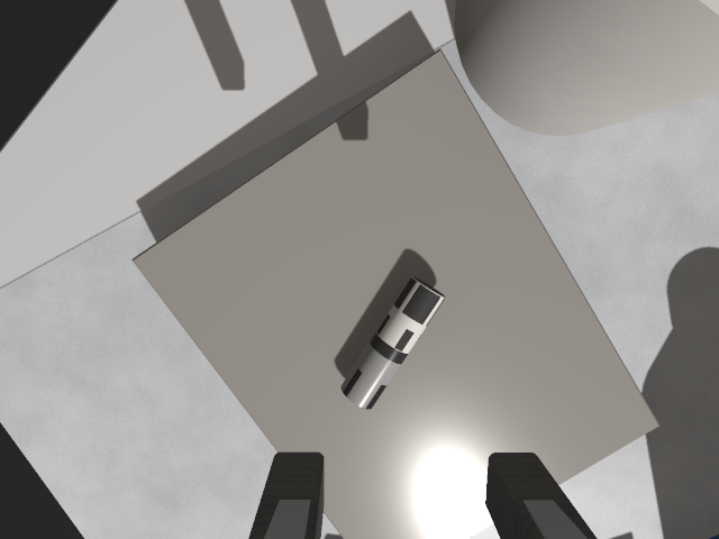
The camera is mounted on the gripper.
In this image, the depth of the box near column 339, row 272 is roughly 16 cm.
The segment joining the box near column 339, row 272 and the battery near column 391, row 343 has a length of 3 cm.
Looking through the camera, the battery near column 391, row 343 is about 15 cm away.
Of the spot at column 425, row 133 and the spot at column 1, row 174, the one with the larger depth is the spot at column 1, row 174.
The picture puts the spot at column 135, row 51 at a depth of 17 cm.
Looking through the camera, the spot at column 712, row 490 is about 21 cm away.
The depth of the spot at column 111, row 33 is 17 cm.
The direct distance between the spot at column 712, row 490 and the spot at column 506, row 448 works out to 12 cm.
